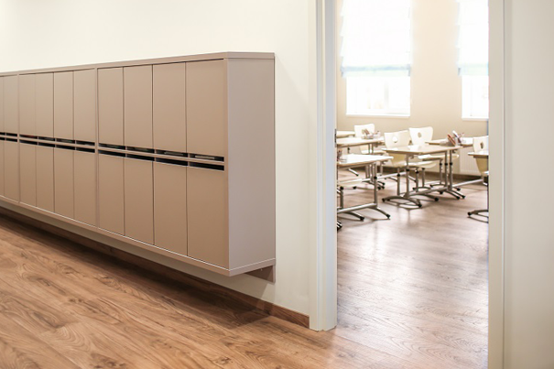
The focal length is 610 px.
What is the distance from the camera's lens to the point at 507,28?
2.59m

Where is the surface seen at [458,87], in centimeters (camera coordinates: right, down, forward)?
(279, -149, 932)

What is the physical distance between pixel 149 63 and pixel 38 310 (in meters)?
1.76

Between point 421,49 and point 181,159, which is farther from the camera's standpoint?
point 421,49

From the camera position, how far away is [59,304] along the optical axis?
160 inches

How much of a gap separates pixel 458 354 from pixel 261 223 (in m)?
1.34

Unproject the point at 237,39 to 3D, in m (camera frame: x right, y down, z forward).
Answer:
(-0.26, -0.95, 3.98)

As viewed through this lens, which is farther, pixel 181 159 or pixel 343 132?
pixel 343 132

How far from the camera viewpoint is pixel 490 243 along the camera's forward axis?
107 inches

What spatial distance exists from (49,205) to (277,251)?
108 inches

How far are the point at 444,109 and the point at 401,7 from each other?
1843mm

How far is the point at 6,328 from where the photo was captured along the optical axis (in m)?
3.63

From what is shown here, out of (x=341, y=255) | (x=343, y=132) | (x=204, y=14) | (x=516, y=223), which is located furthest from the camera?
(x=343, y=132)

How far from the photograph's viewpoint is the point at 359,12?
34.2 ft

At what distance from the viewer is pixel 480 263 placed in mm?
4963

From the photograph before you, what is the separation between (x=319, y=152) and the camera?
3.51 meters

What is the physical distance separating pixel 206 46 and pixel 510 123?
2307 mm

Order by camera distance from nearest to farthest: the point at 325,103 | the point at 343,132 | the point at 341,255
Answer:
the point at 325,103 < the point at 341,255 < the point at 343,132

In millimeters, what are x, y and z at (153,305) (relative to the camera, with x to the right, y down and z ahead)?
(-814, 795, 4057)

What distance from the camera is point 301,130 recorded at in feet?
11.8

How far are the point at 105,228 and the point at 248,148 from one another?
1724 millimetres

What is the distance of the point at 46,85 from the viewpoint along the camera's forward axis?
5496 mm

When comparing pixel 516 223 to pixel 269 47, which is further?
pixel 269 47
